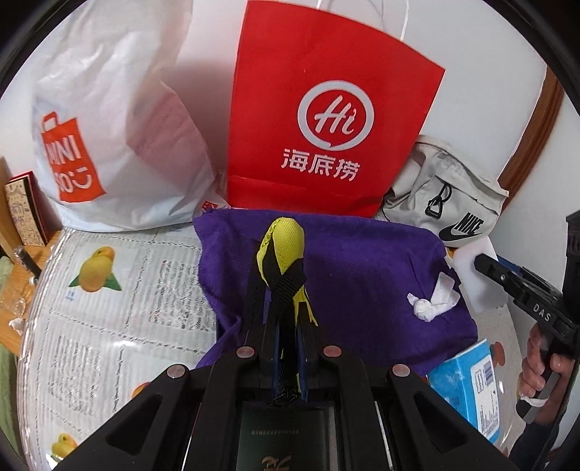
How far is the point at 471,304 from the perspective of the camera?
0.611ft

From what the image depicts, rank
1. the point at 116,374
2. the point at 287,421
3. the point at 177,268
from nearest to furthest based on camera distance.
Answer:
the point at 287,421 < the point at 116,374 < the point at 177,268

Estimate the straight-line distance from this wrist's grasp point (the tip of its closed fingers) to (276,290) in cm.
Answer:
2.9

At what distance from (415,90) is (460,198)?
0.696ft

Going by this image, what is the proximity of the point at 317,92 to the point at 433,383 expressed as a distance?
0.354 m

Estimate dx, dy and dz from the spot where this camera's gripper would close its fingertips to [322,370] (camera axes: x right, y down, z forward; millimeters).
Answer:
(13, 7, -61)

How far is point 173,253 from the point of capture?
0.240 meters

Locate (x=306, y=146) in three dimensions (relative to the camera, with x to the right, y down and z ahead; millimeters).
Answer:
(23, -121, 234)

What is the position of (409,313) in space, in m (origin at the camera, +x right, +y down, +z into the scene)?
(0.163, 0.082, 0.254)

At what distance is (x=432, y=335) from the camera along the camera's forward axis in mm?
240

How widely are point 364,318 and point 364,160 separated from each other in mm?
191

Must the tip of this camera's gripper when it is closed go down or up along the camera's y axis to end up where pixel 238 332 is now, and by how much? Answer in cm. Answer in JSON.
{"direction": "down", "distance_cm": 3.6}

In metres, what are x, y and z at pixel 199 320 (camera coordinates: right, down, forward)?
(-0.086, 0.068, 0.201)

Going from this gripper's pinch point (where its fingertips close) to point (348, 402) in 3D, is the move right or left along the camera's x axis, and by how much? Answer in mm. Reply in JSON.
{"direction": "right", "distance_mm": 17}

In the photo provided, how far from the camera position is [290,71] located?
16.5cm

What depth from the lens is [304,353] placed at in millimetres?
74

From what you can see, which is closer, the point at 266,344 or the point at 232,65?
the point at 266,344

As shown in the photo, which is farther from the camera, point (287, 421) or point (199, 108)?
point (199, 108)

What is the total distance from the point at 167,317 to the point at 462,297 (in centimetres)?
39.2

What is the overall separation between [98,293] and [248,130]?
9.97 inches

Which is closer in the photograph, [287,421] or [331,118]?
[287,421]

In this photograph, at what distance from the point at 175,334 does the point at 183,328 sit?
11 mm

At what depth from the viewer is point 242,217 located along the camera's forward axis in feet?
0.822

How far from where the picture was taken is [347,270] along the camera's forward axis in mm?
277

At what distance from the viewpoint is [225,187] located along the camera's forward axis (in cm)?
29.5

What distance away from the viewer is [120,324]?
174 millimetres

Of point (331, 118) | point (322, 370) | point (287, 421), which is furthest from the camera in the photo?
point (331, 118)
